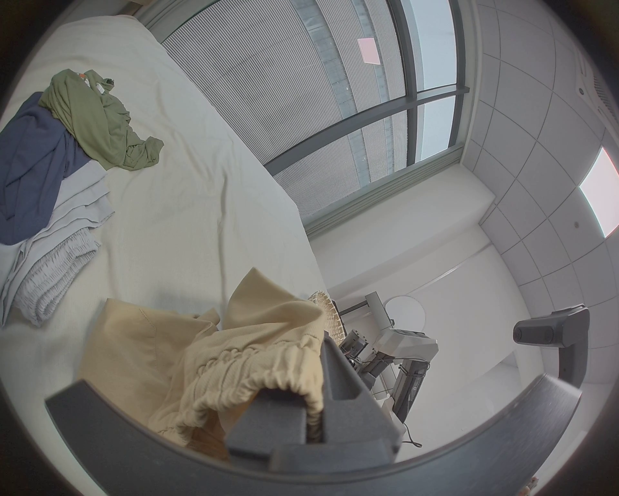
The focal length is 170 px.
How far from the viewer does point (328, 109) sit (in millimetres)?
1208

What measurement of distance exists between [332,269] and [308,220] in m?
0.699

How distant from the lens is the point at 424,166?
1.803 m

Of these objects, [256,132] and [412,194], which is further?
[412,194]

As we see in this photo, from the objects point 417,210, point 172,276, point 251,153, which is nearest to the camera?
point 172,276

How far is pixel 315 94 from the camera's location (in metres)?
1.067

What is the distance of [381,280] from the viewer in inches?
98.91

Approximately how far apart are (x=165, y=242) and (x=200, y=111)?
723 mm

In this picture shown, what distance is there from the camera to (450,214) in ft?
5.796

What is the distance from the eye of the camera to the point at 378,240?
202.3 cm

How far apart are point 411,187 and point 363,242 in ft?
3.613

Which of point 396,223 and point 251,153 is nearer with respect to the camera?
point 251,153

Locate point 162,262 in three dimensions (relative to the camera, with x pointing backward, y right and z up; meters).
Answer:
(-0.219, -0.242, -0.023)

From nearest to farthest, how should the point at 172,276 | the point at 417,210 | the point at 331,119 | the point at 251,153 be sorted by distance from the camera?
1. the point at 172,276
2. the point at 251,153
3. the point at 331,119
4. the point at 417,210

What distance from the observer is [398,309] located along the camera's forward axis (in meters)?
2.283

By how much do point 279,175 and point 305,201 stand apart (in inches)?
20.03

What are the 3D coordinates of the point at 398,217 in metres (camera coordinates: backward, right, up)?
(-2.011, 1.163, 0.402)

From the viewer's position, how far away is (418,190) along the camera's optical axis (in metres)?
2.020

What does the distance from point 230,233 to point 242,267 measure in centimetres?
10.2

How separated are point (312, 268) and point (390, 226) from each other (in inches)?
56.47

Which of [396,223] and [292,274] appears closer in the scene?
[292,274]

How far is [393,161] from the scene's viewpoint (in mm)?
1856

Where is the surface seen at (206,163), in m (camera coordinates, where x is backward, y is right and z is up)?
(-0.456, -0.336, 0.279)
